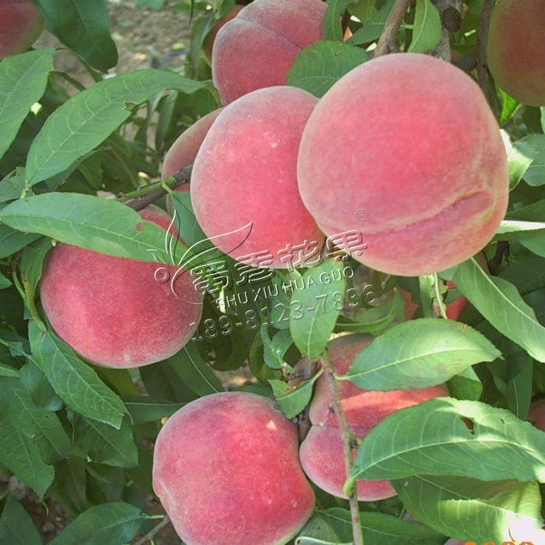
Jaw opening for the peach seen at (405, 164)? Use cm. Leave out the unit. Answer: 8
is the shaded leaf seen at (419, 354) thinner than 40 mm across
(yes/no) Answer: Yes.
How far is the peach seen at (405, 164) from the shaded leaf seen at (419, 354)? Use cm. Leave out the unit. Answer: 10
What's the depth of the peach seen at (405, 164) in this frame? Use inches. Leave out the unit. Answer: 16
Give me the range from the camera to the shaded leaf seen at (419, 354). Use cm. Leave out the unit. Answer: 45
